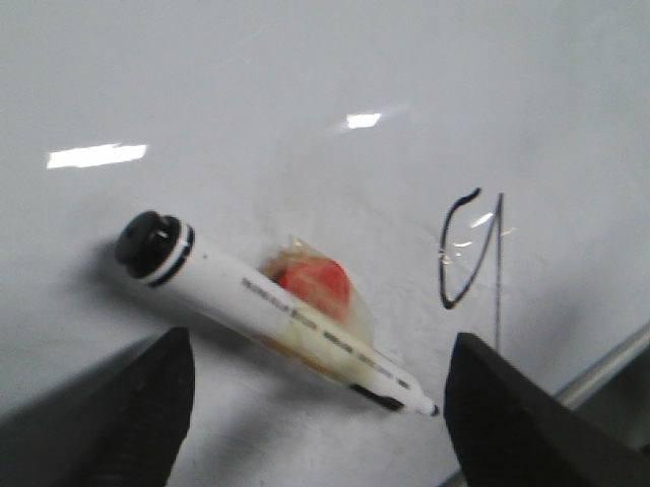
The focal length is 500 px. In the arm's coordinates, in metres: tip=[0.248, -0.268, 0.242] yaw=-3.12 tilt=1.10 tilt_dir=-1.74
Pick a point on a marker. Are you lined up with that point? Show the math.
Marker: pixel (170, 258)
Spot straight below the gripper: (251, 439)
Error right in the image ≈ -0.040 m
Error up in the image ≈ 0.009 m
Image right, in the arm's axes = (cos(yaw), sin(yaw)) = (cos(-3.12), sin(-3.12)) = (-1.000, -0.022)
Image up, in the arm's axes = (-sin(yaw), cos(yaw)) = (0.022, -1.000)
Move = error right × image right + error up × image up = -0.040 × (-1.000, -0.022) + 0.009 × (0.022, -1.000) = (0.040, -0.008) m
Target = tip + move = (0.248, -0.268) + (0.040, -0.008) = (0.288, -0.276) m
Length of the move = √(0.040² + (-0.008)²) = 0.041 m
Lined up (within 0.02 m)? 0.041 ≥ 0.02, so no
